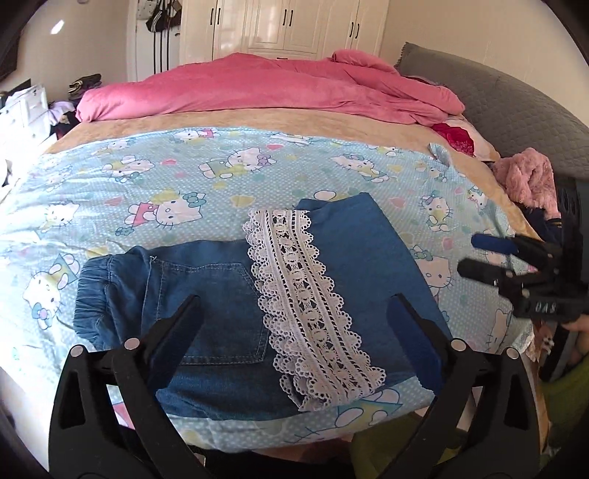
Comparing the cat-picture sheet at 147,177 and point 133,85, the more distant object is point 133,85.
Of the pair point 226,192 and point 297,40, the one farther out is point 297,40.
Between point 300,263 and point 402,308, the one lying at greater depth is point 300,263.
